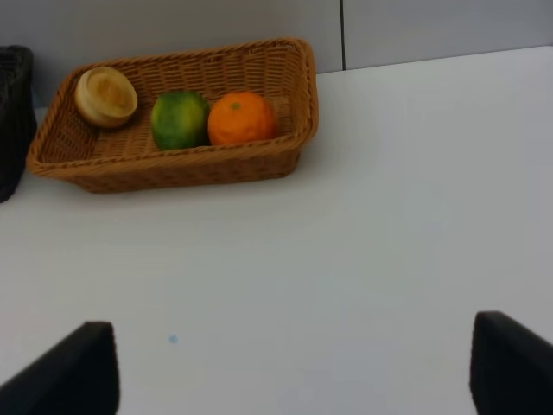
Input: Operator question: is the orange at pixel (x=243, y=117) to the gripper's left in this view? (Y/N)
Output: Y
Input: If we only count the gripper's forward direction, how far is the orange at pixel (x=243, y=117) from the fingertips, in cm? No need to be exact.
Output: About 42 centimetres along the axis.
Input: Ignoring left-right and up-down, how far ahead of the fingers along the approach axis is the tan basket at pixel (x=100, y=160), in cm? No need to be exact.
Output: 40 centimetres more.
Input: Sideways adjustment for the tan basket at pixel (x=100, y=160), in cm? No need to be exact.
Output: 17 centimetres left, roughly.
